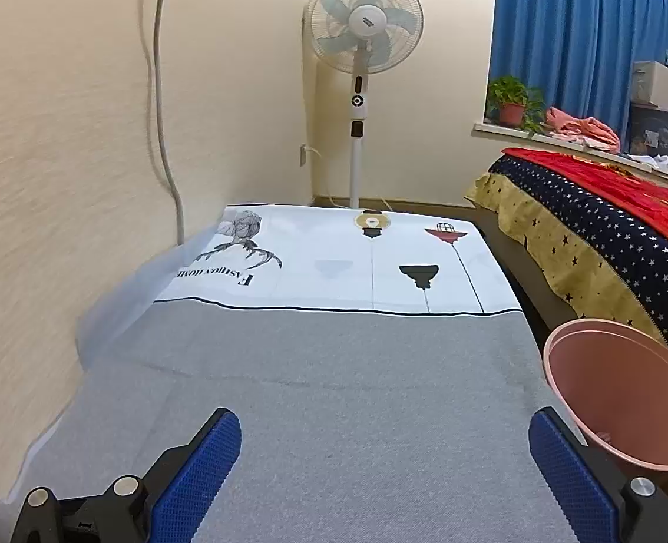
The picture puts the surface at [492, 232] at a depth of 1152 mm.
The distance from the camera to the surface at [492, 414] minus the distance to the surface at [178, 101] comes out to -189 mm.
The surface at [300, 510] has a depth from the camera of 202 mm.
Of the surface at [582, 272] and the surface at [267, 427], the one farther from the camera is the surface at [582, 272].
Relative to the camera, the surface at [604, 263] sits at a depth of 504 mm.
